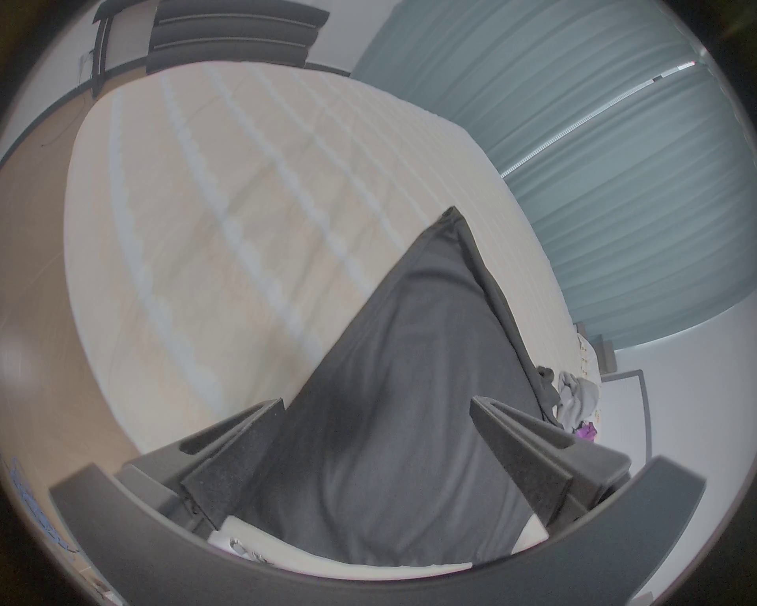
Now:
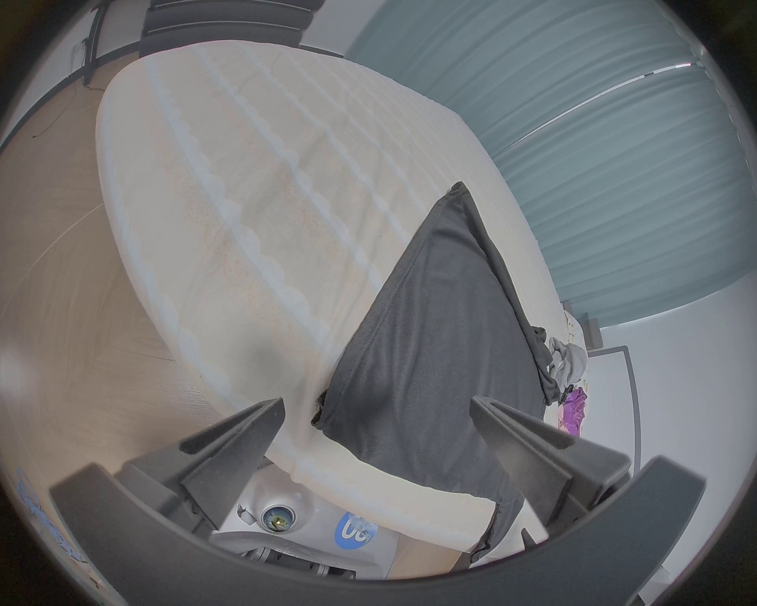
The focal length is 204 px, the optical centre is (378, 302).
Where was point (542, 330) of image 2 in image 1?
[549, 371]
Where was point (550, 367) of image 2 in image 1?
[557, 407]
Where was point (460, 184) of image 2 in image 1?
[453, 209]
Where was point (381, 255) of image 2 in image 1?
[326, 316]
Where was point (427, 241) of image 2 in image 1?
[398, 287]
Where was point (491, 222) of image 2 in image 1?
[494, 248]
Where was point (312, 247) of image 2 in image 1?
[230, 316]
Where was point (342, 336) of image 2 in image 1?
hidden
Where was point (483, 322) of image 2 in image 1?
[472, 380]
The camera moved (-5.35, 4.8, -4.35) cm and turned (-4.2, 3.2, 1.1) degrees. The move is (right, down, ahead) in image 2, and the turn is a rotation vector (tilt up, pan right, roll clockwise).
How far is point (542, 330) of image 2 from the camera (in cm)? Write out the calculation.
Match in image 1: (549, 371)
Lens distortion: too large to triangulate
Depth by eye ≈ 42.9 cm
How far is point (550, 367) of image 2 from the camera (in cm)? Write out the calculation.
Match in image 1: (557, 407)
Lens distortion: too large to triangulate
Depth by eye ≈ 51.9 cm
